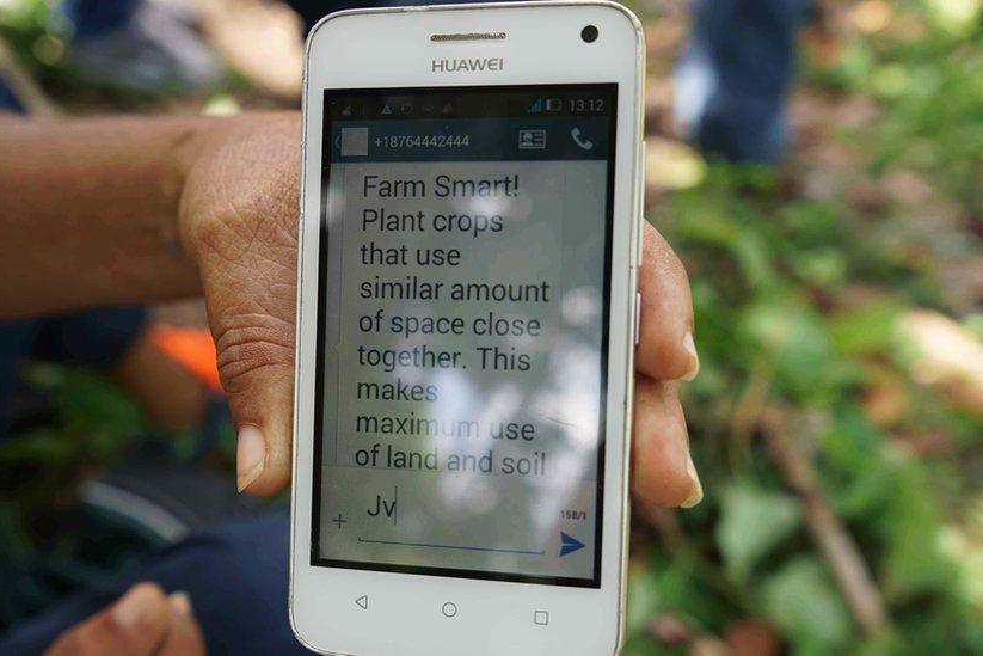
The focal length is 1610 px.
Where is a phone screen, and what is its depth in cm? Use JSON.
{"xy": [464, 331], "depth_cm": 28.5}
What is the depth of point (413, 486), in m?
0.288
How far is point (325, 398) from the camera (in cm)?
29.1
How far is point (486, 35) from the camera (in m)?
0.289
